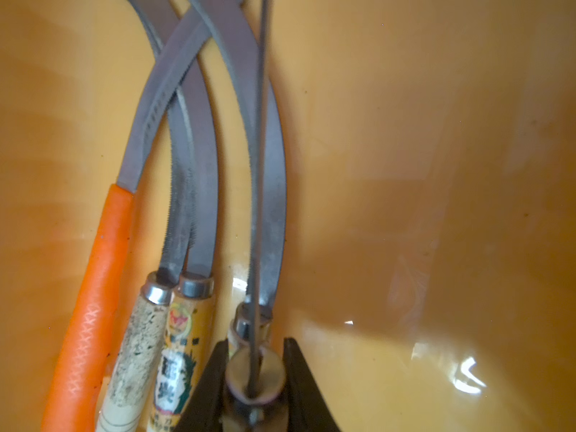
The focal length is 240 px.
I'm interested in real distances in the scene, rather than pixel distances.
Going straight from the point at (431,19) to the point at (108,92) covers 147 millimeters.
Measured point to point, the point at (44,186) and the point at (374,362) are 186 millimeters apart.
For the point at (431,19) versus the point at (44,186), closer to the camera is the point at (431,19).
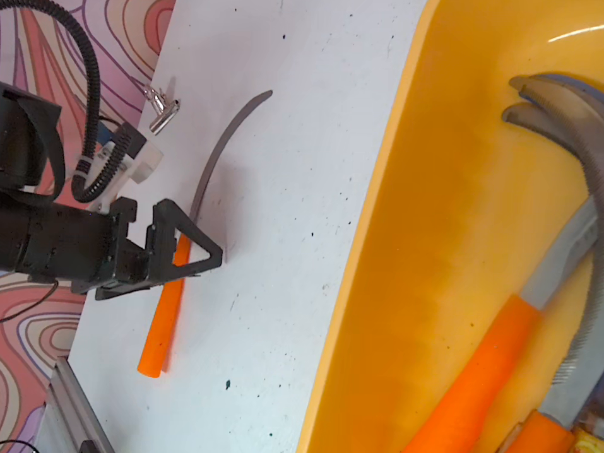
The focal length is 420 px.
Going straight from the point at (259,192) to the point at (527,296) covers 257 millimeters.
Measured point to point, the point at (287,132) and the point at (308,229) are 99 millimeters apart.
For the point at (573,322) versus the point at (308,229), closer to the camera is the point at (573,322).
